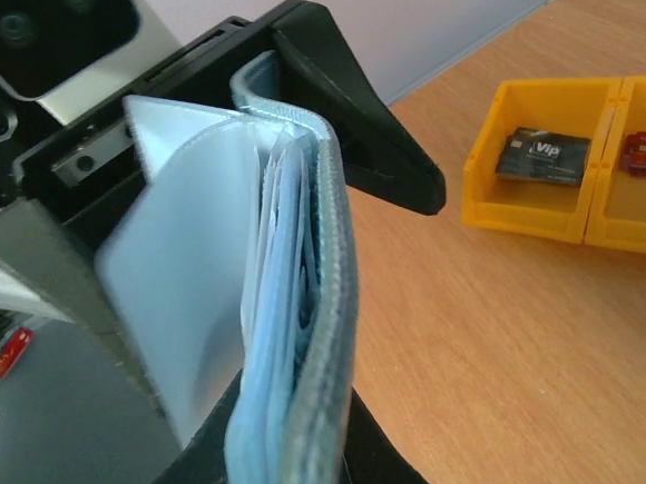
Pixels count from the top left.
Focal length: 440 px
The real-world width of the orange bin at (575, 107) is close to 0.12 m.
The camera sees the orange bin at (575, 107) at a depth of 0.48 m.
